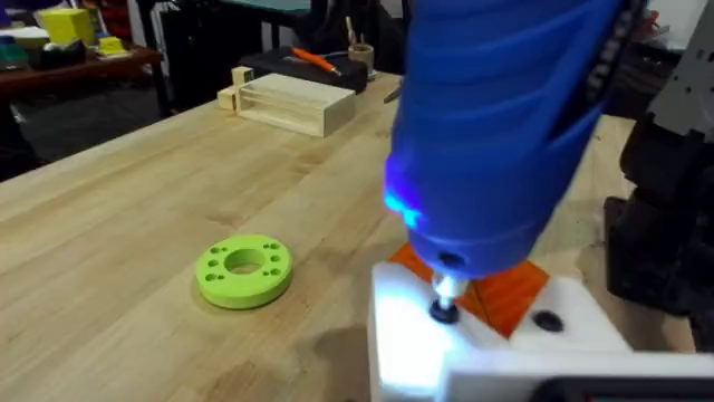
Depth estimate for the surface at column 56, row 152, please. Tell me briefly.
Its depth is about 243.3 centimeters.
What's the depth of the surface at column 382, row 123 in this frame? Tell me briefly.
About 74.8 centimeters.
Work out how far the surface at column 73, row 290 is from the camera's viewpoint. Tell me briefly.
Close to 37.2 centimeters.
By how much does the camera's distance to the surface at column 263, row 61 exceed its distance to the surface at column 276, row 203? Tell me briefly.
Approximately 32.4 centimeters.
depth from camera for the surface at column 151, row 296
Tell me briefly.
37.1 centimeters from the camera.
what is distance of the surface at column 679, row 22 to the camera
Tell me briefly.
I'd say 188.4 centimeters.
